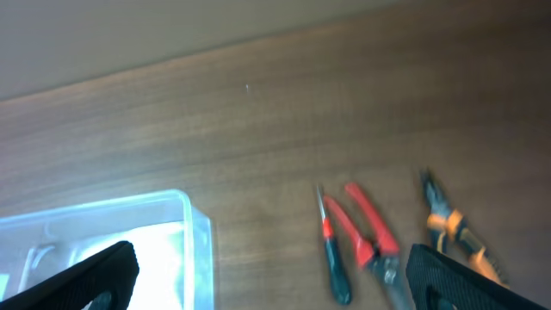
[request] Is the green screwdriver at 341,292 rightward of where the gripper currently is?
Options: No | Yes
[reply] Yes
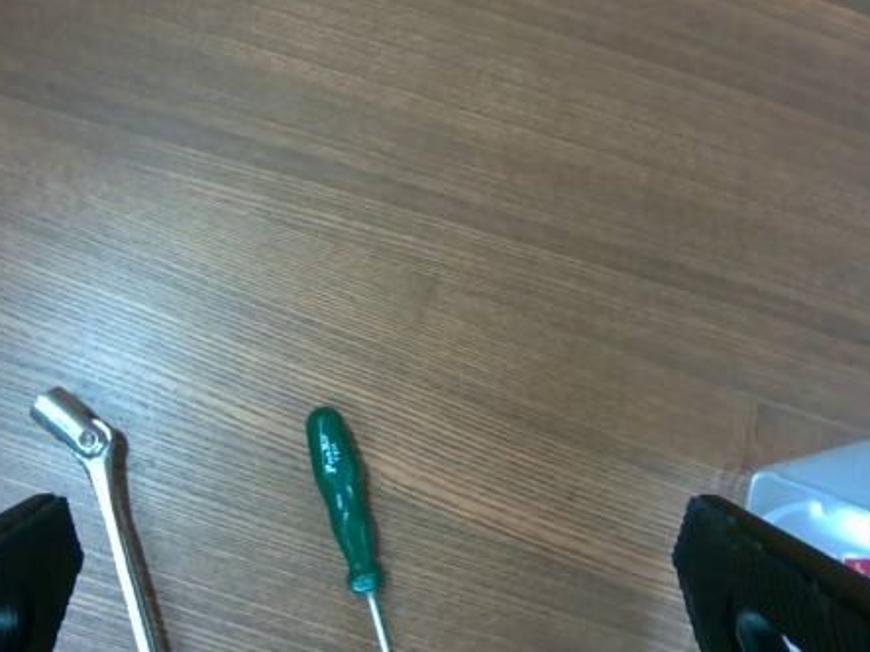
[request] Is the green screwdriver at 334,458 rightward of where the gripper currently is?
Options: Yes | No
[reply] No
